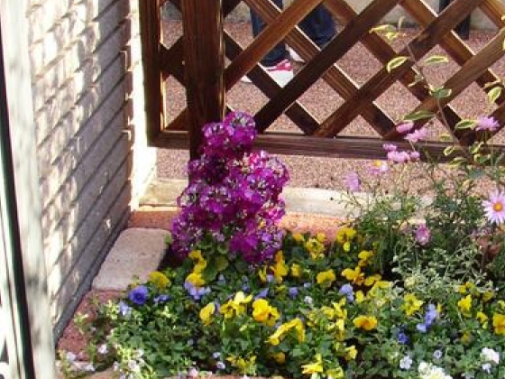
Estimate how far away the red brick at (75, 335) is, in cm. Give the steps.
Edges: (108, 290), (67, 352)
Actual size ≈ 19.9 cm
Apparent size = √((108 − 67)² + (352 − 290)²) = 74 px
Focal length ≈ 1110 px
Depth = focal length × actual size / apparent size = 1110 × 19.9 / 74 = 298.5 cm
